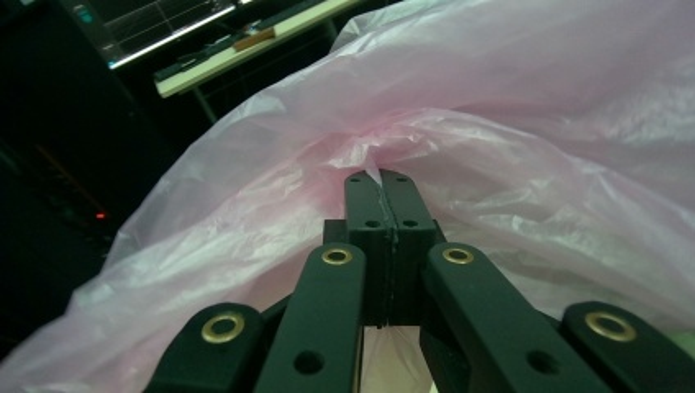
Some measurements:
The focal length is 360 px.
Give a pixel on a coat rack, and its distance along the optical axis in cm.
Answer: I can't spot any coat rack.
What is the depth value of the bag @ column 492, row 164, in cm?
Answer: 12.7 centimeters
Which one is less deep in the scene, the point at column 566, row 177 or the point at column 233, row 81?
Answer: the point at column 566, row 177
